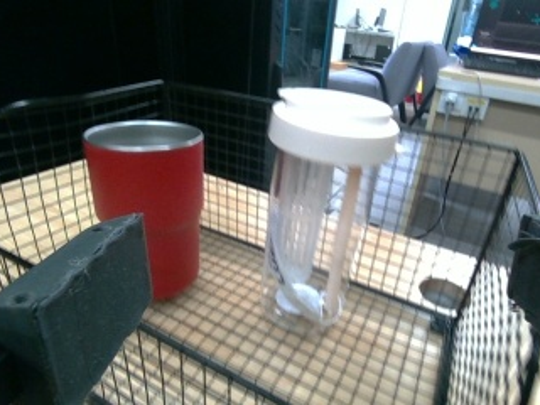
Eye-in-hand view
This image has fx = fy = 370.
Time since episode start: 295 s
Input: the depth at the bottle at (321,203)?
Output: 9.3 inches from the camera.
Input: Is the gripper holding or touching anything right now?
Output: It doesn't appear to be holding anything; the fingers are open.
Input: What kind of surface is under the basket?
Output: A light wood-look surface.
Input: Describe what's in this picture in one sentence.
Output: A red metal tumbler and a clear bottle with a white lid stand in a black wire basket, with dark gripper fingers at the sides and an office-like room behind.
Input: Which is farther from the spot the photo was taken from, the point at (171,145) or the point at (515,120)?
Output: The point at (515,120) lies farther out.
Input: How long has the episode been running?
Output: 295 s
